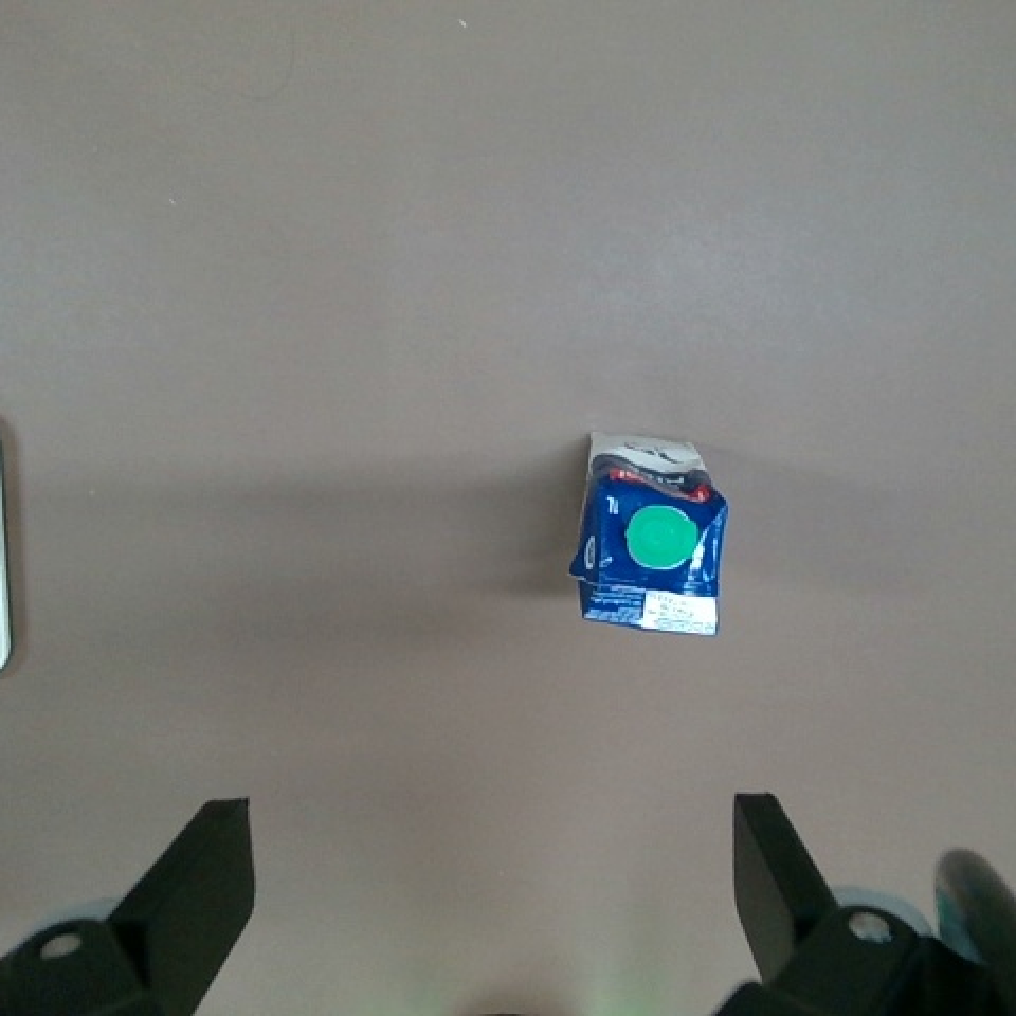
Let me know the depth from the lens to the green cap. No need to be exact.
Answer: 41 cm
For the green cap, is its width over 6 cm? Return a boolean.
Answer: false
